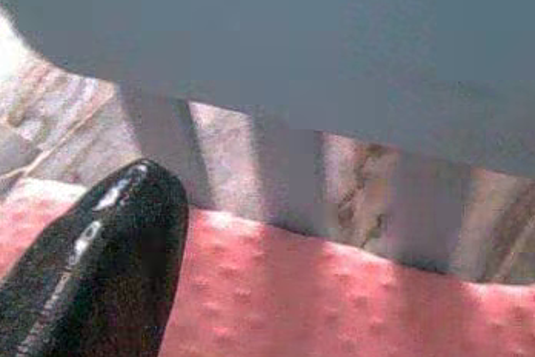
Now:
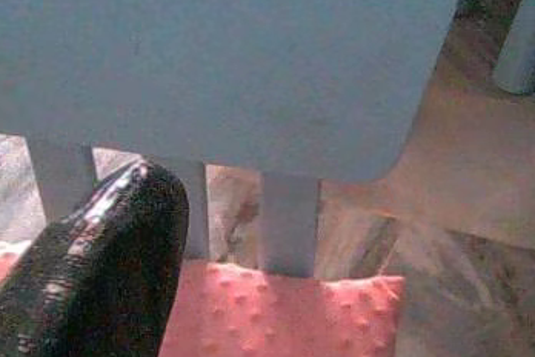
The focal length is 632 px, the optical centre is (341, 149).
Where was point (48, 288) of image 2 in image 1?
on the gripper
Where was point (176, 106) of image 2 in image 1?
[284, 62]
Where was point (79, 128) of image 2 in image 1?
[168, 78]
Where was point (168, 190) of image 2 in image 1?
on the gripper
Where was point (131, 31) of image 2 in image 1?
out of view
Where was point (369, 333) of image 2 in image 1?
out of view
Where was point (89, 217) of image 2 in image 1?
on the gripper
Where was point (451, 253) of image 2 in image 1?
out of view
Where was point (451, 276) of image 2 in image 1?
out of view
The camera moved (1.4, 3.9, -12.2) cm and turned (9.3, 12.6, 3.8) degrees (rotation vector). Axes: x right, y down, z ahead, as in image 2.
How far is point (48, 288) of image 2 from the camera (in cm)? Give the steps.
Same point in image 1: it moves with the camera, so can't triangulate
Estimated depth ≈ 6.6 cm
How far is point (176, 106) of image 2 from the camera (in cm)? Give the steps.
Same point in image 1: (284, 62)
Lens distortion: small
Corrected for the turn = (284, 62) rotated by (-9.3, -12.6, -3.8) degrees = (137, 173)
Shift in y = 173 − 106 = 67 px
Pixels from centre = 173 − 149 = 24 px
Depth = (focal length × move down − pixels from centre × move ahead) / shift = (632 × 3.9 − 24 × (-12.2)) / 67 = (2464.8 − (-292.8)) / 67 = 2757.6 / 67 = 41.2 cm
